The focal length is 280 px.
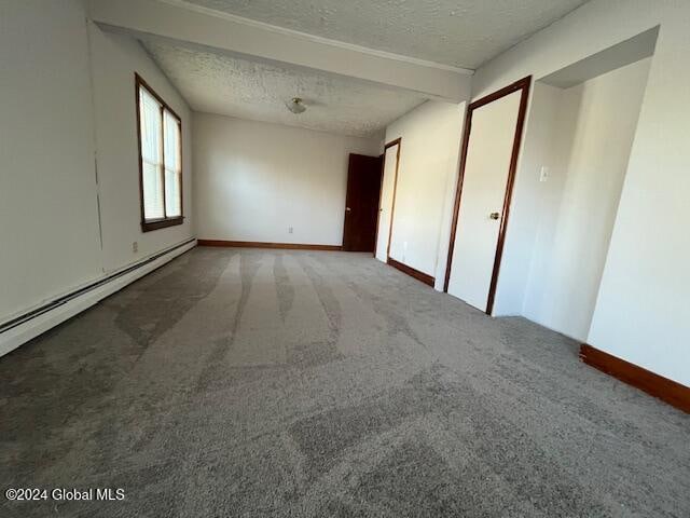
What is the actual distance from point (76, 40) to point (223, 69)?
1.62m

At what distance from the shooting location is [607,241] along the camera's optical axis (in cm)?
217

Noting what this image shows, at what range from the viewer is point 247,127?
17.6 ft

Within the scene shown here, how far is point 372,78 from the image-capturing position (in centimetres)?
279

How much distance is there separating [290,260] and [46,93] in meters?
3.26

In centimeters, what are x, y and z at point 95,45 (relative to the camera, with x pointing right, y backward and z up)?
(-199, -223, 170)

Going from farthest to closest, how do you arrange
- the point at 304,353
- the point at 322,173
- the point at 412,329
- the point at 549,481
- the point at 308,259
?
the point at 322,173 → the point at 308,259 → the point at 412,329 → the point at 304,353 → the point at 549,481

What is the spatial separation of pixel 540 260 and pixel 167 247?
462 centimetres

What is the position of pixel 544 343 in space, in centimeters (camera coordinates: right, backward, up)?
(157, -220, -66)

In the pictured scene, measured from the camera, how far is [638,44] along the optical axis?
5.95ft

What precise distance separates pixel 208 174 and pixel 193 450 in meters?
5.35

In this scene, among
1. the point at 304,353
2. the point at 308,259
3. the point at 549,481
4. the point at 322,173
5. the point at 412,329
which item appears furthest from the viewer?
the point at 322,173

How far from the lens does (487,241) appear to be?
9.20 ft

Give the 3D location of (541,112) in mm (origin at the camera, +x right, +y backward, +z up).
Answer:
(1726, -2451, 1282)

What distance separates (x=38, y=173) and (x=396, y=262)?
4.08 metres

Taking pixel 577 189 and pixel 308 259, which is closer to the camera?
pixel 577 189

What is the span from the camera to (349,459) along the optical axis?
1.03m

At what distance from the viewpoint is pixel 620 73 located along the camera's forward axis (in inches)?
83.6

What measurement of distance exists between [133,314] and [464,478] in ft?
7.80

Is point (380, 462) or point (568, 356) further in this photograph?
point (568, 356)

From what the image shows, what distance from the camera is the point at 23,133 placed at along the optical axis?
1610 millimetres

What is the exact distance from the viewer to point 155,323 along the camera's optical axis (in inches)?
79.7

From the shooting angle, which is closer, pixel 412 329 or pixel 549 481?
pixel 549 481
